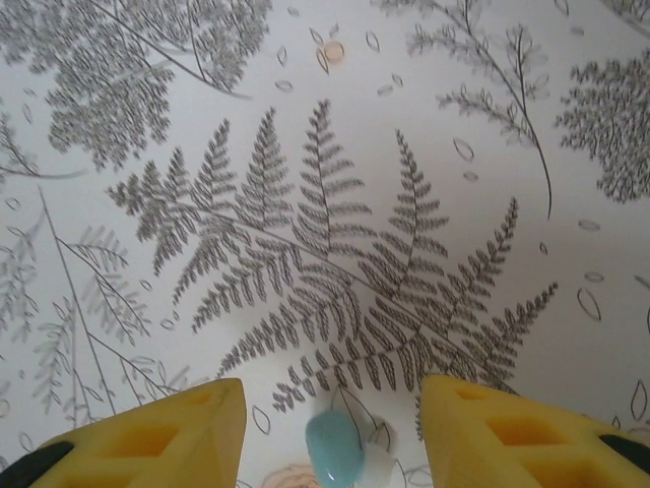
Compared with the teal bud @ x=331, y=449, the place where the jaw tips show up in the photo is higher.
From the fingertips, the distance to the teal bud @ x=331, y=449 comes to 0.03 meters.
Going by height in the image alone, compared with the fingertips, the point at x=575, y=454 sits lower.
